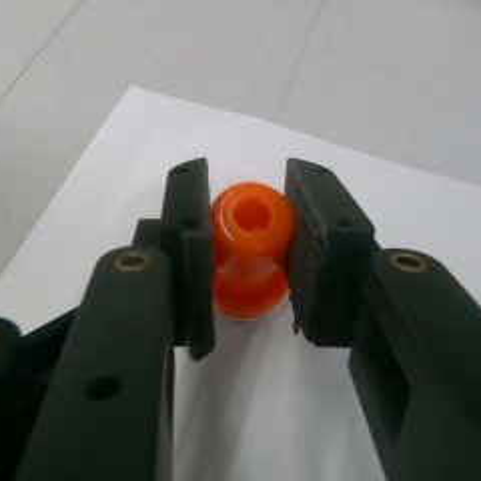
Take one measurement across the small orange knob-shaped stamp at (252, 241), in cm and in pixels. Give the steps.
True size ≈ 3.3 cm
Endpoints: (252, 183), (252, 319)
Size in the image = 319 − 183 = 136 px
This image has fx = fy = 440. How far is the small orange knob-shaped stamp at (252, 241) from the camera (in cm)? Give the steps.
Depth = focal length × true size ÷ size in the image = 440 × 3.3 ÷ 136 = 10.7 cm
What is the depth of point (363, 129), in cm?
14.3
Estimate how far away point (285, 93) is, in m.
0.15
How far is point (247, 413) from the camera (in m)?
0.10
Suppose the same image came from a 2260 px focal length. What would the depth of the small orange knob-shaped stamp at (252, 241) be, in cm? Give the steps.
Depth = focal length × true size ÷ size in the image = 2260 × 3.3 ÷ 136 = 54.8 cm
